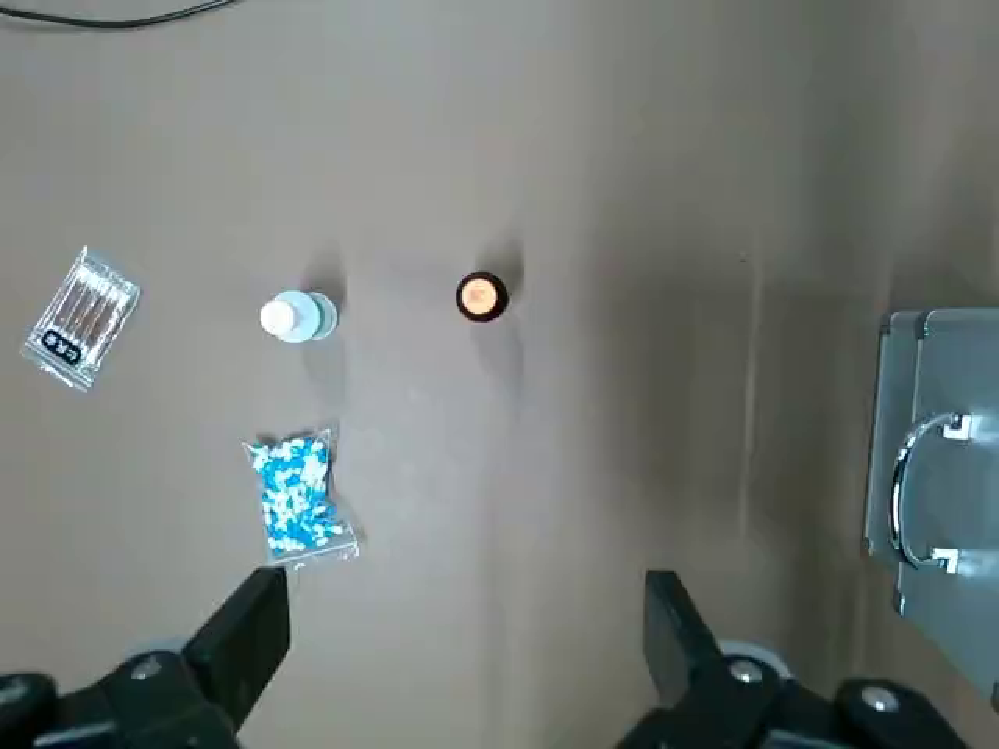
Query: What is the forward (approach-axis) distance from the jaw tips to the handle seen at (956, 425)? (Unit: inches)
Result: about 10.6 inches
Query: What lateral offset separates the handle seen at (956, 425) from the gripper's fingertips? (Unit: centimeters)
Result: 32.1 centimeters right
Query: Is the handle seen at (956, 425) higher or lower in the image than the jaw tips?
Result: higher
